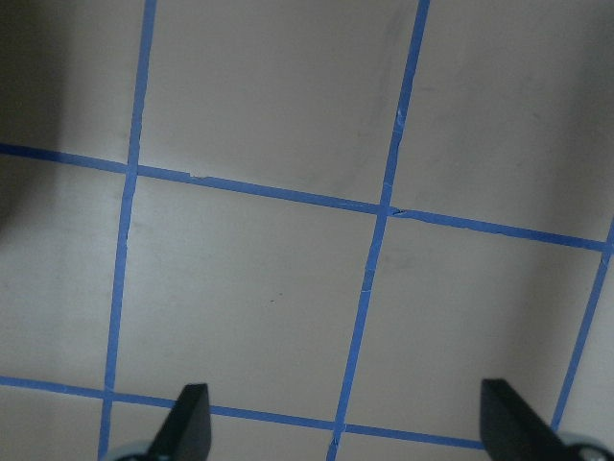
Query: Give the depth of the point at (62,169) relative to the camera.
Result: Roughly 43.0 centimetres.
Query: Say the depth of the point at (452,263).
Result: Approximately 46.5 centimetres.
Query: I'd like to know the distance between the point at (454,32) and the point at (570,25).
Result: Roughly 11.4 centimetres in a straight line.
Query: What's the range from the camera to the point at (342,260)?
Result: About 45.9 centimetres.
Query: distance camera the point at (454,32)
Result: Roughly 42.3 centimetres.
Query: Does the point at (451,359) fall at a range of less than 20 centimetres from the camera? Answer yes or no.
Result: No.
